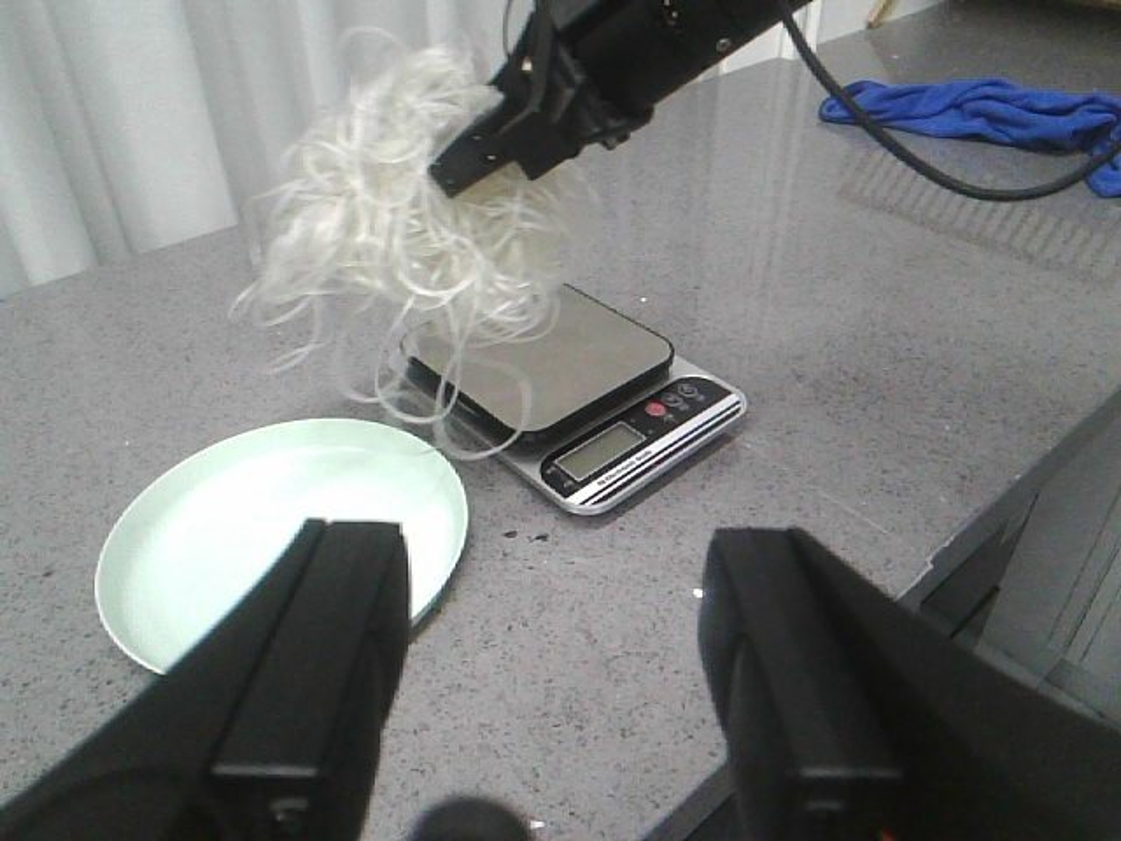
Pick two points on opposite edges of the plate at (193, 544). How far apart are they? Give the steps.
Real size ≈ 18.2 cm
Edges: (97, 572), (464, 498)
Size in the image = √((464 − 97)² + (572 − 498)²) = 374 px
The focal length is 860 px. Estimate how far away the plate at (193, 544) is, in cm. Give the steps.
Distance = focal length × real size ÷ size in the image = 860 × 18.2 ÷ 374 = 41.9 cm
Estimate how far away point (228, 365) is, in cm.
60.7
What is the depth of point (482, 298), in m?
0.38
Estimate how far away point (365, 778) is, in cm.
9.1
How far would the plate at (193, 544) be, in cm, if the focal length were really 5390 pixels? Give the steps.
Distance = focal length × real size ÷ size in the image = 5390 × 18.2 ÷ 374 = 262.3 cm
